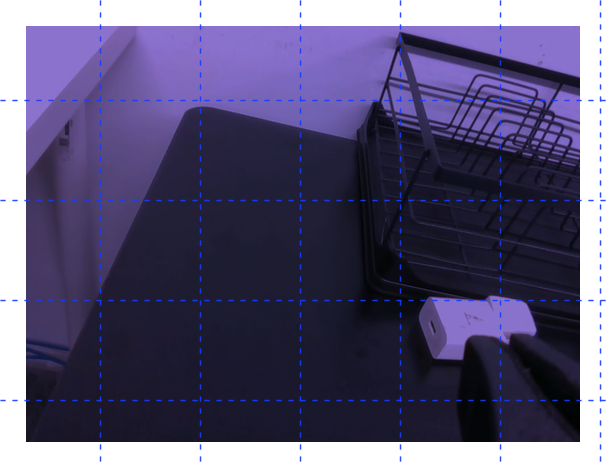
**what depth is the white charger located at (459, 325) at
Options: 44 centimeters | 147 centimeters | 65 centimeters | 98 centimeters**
44 centimeters

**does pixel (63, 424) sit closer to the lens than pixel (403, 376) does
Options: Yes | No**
Yes

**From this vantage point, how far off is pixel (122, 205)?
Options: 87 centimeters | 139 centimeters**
87 centimeters

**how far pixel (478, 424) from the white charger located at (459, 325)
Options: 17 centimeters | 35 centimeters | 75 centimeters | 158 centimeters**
35 centimeters

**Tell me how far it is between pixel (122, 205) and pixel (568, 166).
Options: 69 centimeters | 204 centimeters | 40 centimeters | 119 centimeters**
69 centimeters

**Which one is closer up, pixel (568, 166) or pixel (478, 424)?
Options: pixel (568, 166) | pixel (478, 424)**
pixel (478, 424)

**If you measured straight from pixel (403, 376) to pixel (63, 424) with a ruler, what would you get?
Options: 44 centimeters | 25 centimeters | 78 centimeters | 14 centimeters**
25 centimeters

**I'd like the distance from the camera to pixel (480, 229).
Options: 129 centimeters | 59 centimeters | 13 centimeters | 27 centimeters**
59 centimeters

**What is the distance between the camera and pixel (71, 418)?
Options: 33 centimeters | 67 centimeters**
33 centimeters

